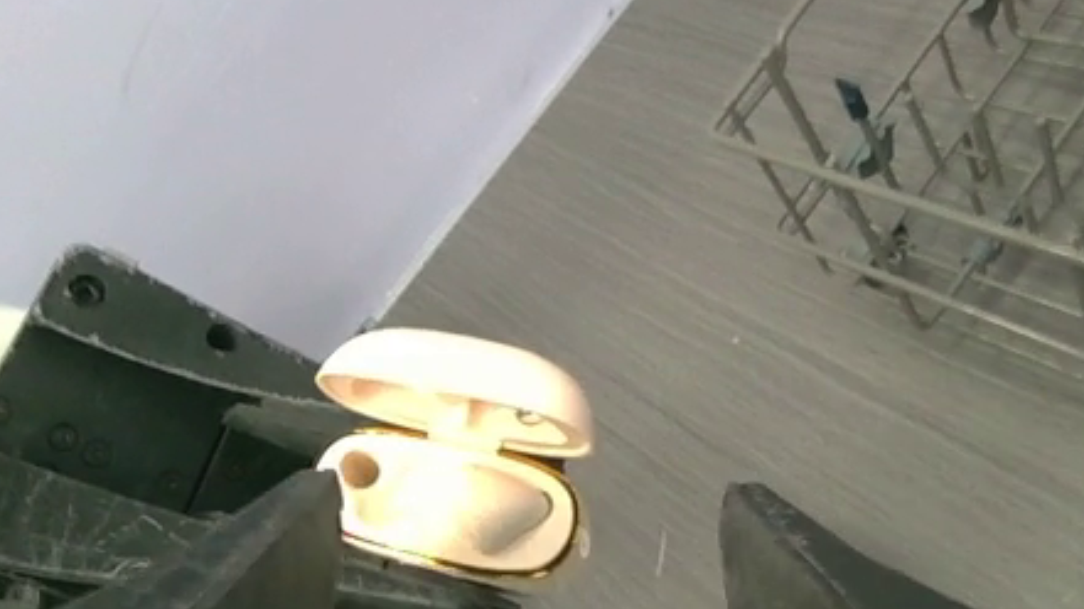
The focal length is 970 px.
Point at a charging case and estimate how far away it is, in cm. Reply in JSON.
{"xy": [455, 484], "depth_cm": 17.0}
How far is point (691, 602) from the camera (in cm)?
47.0
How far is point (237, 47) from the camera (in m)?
0.630
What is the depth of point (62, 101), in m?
0.587
